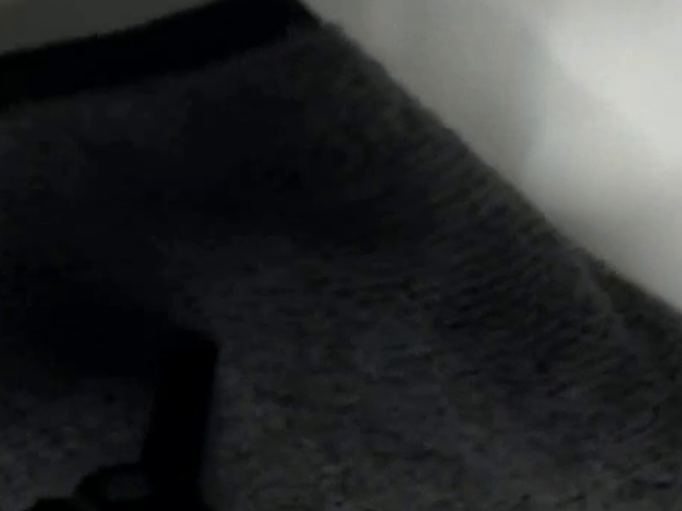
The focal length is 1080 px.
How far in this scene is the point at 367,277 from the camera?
17.7 cm

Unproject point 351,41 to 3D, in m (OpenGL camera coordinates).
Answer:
(0.001, 0.033, -0.167)

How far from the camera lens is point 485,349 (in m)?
0.186

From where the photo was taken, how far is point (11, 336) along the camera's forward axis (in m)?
0.165

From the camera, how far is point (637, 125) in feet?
0.684

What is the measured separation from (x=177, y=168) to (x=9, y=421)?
49mm

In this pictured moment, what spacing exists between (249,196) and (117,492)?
0.213 ft

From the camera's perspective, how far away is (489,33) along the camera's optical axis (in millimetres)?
190

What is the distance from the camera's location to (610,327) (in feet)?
0.633

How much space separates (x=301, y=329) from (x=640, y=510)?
3.04 inches

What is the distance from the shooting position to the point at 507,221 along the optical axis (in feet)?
0.591

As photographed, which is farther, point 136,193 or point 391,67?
point 391,67

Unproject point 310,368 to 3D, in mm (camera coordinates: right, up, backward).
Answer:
(-5, -19, -178)

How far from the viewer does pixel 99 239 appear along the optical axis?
0.537 feet

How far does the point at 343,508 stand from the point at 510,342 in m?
0.041

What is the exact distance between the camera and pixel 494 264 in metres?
0.181

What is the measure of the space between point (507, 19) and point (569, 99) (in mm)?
21

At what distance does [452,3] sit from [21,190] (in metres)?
0.079

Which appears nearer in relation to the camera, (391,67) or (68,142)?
(68,142)

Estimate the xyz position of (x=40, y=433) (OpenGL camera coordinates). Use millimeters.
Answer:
(-48, -29, -170)
